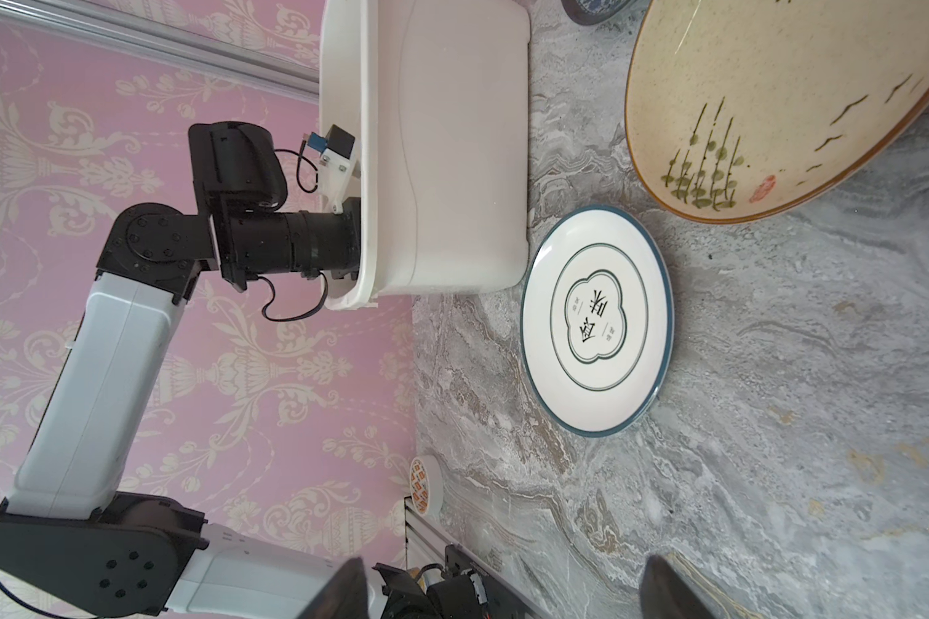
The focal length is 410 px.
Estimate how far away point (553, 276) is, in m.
0.402
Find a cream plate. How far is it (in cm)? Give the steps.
Pixel: (782, 77)
Endpoints: (625, 103), (927, 103)
Span in the image = 927 - 625 = 302 px
Physical span ~ 16.4 cm
Distance = focal length * physical span / span in the image = 410 * 16.4 / 302 = 22.3 cm
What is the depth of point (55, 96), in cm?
58.4
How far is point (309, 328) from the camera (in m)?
0.747
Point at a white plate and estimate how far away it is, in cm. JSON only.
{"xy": [598, 303], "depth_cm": 35.4}
